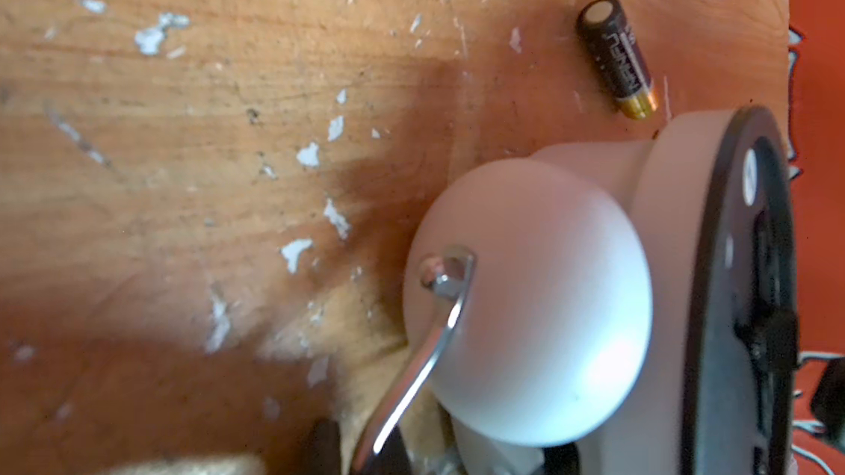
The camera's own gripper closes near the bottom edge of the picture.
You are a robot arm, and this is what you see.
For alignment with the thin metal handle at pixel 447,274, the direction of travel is right.
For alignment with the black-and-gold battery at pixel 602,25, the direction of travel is right.
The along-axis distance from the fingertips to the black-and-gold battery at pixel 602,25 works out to 10 centimetres.
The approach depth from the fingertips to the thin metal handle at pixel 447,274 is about 1 centimetre.
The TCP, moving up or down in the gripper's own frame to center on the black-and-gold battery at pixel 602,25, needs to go 5 centimetres up.
